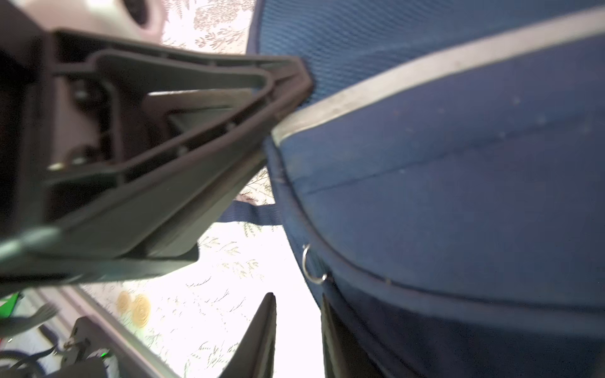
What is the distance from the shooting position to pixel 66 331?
1.083 feet

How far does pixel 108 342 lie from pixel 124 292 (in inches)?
2.31

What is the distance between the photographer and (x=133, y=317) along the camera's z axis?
29.2cm

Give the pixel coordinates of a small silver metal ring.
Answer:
[312, 264]

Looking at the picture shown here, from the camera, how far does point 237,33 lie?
33.0cm

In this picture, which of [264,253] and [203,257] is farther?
[203,257]

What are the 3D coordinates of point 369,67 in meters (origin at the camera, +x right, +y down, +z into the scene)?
(0.020, -0.030, 0.059)

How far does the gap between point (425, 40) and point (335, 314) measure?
0.084 metres

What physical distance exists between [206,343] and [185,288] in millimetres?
67

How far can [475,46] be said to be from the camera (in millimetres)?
53

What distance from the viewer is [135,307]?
0.294 metres

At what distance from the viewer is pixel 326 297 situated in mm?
85

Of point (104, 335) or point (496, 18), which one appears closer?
point (496, 18)

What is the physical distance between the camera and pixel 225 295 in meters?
0.246

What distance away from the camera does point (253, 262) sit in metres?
0.240

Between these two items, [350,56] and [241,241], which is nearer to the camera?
[350,56]

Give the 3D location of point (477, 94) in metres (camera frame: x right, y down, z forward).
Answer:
(0.042, -0.020, 0.050)

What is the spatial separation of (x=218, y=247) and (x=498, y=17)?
0.920ft
